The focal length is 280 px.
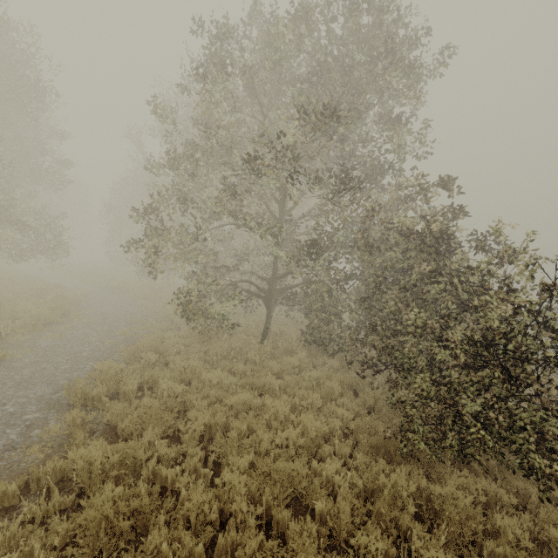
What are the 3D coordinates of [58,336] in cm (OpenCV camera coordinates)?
(-785, 204, 995)

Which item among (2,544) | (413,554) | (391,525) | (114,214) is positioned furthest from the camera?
(114,214)

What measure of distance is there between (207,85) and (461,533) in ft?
33.8

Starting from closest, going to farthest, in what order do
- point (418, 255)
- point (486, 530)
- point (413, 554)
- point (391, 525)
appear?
point (413, 554) → point (391, 525) → point (486, 530) → point (418, 255)

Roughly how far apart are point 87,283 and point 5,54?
1390cm

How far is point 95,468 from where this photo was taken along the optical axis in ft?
12.8

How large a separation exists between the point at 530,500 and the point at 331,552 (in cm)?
378

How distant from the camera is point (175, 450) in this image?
4.82 meters

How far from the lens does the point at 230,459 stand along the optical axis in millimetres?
4824

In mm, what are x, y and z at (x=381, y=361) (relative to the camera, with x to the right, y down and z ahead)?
(2740, 2203, 7461)

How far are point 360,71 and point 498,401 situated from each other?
30.0 feet

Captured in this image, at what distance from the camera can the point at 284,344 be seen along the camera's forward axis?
10961 millimetres

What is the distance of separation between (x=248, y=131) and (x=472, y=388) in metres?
9.56

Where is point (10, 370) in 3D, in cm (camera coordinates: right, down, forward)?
(-685, 234, 711)

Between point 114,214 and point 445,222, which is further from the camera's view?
point 114,214

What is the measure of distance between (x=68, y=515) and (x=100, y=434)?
67.7 inches

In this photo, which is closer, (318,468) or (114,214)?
(318,468)

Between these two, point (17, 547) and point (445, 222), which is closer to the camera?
point (17, 547)

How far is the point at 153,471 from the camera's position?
4.36 m

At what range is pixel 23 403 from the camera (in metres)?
5.89

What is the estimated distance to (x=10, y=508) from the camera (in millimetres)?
3664

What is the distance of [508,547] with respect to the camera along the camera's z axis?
12.7 feet

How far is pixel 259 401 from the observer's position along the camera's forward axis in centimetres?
679
